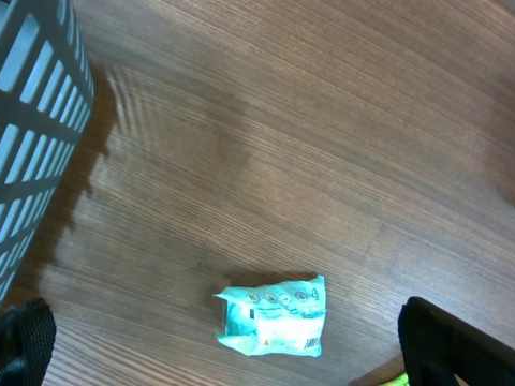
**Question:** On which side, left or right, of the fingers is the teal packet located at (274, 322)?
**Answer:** Right.

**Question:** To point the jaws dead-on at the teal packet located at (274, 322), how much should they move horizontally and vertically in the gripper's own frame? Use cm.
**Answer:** Right: 4.1 centimetres, down: 16.9 centimetres.

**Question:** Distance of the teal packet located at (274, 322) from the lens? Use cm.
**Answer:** 31.3 centimetres.

